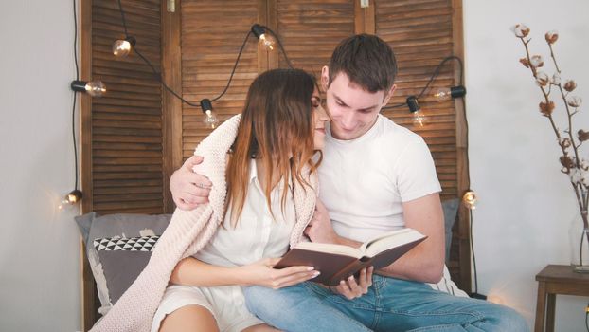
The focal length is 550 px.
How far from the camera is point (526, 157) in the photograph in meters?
2.66

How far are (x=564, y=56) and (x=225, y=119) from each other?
1.70 meters

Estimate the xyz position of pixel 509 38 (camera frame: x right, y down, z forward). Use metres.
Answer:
(1.05, -0.62, 2.70)

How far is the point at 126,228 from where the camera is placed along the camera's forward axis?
2.42 meters

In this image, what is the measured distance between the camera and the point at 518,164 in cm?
267

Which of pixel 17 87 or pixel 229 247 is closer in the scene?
pixel 229 247

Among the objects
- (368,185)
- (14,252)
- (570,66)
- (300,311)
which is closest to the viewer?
(300,311)

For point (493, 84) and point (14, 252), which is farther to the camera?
point (493, 84)

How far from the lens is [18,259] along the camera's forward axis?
86.7 inches

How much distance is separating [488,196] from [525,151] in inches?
11.0

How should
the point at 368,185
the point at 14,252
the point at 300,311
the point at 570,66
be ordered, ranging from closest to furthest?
the point at 300,311 < the point at 368,185 < the point at 14,252 < the point at 570,66

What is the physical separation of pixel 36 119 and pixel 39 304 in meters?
0.77

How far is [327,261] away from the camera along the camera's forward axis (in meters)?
1.25

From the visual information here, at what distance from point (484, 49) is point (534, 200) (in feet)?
2.55

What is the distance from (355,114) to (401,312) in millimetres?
596

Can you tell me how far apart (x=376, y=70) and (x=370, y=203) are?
1.40ft

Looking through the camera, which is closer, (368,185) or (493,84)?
(368,185)

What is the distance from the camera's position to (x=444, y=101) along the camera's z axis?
282 centimetres

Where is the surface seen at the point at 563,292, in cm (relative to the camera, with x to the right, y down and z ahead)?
(108, 51, 222)

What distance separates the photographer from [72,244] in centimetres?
248

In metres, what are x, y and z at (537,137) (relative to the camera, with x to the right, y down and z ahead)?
(1.16, -0.14, 2.64)

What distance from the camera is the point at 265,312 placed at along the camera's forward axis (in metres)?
1.46

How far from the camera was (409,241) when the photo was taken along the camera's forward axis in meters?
1.26
